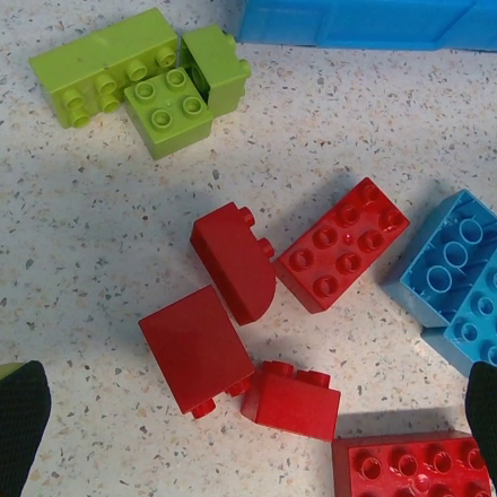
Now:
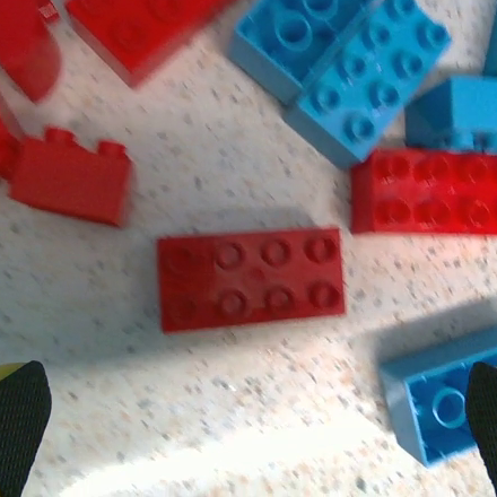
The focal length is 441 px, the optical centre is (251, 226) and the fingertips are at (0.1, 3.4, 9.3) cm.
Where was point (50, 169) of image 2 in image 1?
[285, 400]
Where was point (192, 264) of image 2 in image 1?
[366, 466]
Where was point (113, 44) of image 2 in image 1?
[314, 292]
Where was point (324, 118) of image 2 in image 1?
[465, 346]
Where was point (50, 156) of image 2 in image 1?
[283, 388]
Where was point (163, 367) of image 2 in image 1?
out of view
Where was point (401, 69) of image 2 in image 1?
out of view
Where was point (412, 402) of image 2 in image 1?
out of view
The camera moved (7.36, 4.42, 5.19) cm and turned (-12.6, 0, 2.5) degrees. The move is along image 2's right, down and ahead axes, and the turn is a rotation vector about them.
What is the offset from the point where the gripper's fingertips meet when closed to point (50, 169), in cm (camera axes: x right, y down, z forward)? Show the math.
Same point in image 1: (285, 400)
Lens distortion: small
Without the rotation = (285, 400) rotated by (12.6, 0, -2.5) degrees = (288, 294)
Disparity in x = 288 - 50 = 238 px
Pixels from centre = 288 - 251 = 37 px
Depth = (focal length * move right - pixels from centre * move ahead) / disparity = (441 * 7.36 - 37 * 5.19) / 238 = (3245.76 - 192.03) / 238 = 3053.73 / 238 = 12.8 cm
Right of the camera = (x - centre x) * depth / focal length = (50 - 251) * 12.8 / 441 = -5.8 cm
Down from the camera = (y - centre y) * depth / focal length = (169 - 226) * 12.8 / 441 = -1.7 cm
From the fingertips = (right, down, depth) - fingertips = (-5.8, -1.7, 12.8) - (0.1, 3.4, 9.3) = (-5.9, -5.1, 3.5) cm
If I closed now, would that point be between the fingertips? no
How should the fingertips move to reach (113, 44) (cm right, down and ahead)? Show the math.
Same point in image 1: (314, 292)
Lens distortion: small
Without the rotation = (314, 292) rotated by (12.6, 0, -2.5) degrees = (314, 192)
Disparity in x = 314 - 113 = 201 px
Pixels from centre = 314 - 251 = 63 px
Depth = (focal length * move right - pixels from centre * move ahead) / disparity = (441 * 7.36 - 63 * 5.19) / 201 = (3245.76 - 326.97) / 201 = 2918.79 / 201 = 14.5 cm
Right of the camera = (x - centre x) * depth / focal length = (113 - 251) * 14.5 / 441 = -4.5 cm
Down from the camera = (y - centre y) * depth / focal length = (44 - 226) * 14.5 / 441 = -6.0 cm
From the fingertips = (right, down, depth) - fingertips = (-4.5, -6.0, 14.5) - (0.1, 3.4, 9.3) = (-4.6, -9.4, 5.2) cm
If I closed now, would that point be between the fingertips? no
